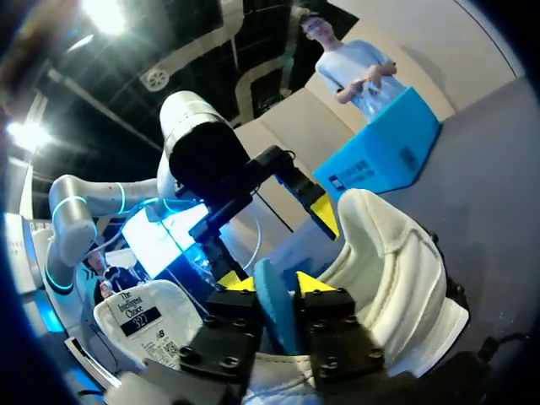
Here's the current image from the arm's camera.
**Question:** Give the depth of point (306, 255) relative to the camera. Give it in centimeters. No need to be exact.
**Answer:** 44 cm.

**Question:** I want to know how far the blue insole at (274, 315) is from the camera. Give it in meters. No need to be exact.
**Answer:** 0.08 m.

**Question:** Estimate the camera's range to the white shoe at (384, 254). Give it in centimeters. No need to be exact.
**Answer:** 7 cm.

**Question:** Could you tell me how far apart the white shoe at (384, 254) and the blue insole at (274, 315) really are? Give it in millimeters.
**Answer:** 59 mm.

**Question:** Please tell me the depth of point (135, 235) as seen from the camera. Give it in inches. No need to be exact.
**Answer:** 52 in.

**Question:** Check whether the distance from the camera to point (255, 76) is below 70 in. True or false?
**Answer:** False.

